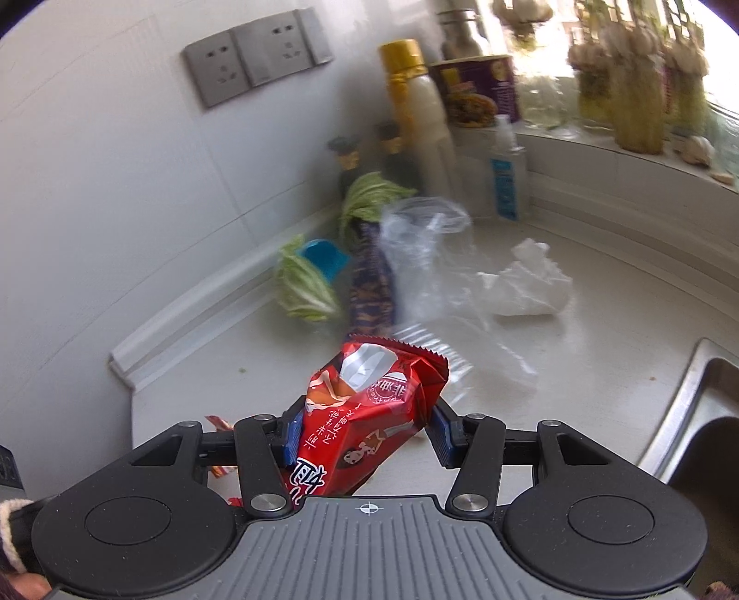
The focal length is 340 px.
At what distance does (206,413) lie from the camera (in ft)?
1.056

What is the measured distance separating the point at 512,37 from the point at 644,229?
277 millimetres

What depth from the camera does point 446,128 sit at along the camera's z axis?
0.390 metres

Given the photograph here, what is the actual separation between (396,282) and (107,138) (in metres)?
0.362

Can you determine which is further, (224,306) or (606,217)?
(224,306)

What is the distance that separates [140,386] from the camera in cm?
38.4

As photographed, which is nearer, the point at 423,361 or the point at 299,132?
the point at 423,361

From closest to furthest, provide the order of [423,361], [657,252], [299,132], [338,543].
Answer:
[338,543] → [423,361] → [657,252] → [299,132]

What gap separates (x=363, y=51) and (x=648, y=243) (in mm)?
422

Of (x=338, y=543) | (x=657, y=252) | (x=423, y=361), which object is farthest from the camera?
(x=657, y=252)

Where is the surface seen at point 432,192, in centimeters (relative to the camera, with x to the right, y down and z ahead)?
(7.6, -16.1, 41.9)

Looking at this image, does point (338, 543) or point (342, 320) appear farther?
point (342, 320)

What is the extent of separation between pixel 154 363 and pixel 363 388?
0.407 metres

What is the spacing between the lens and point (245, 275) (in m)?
0.415

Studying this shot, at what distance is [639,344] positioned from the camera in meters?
0.222

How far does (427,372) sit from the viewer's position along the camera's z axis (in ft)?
0.378

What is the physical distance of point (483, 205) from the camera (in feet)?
1.353

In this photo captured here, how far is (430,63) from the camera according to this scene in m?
0.411

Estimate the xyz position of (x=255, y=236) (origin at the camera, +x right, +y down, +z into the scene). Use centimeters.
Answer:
(-15.2, -10.4, 41.6)

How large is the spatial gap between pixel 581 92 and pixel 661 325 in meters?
0.277

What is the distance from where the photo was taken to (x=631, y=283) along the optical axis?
0.881 ft

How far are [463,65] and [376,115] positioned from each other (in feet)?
0.460

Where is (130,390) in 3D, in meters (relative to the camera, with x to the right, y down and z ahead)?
(-0.354, 0.107, 0.402)
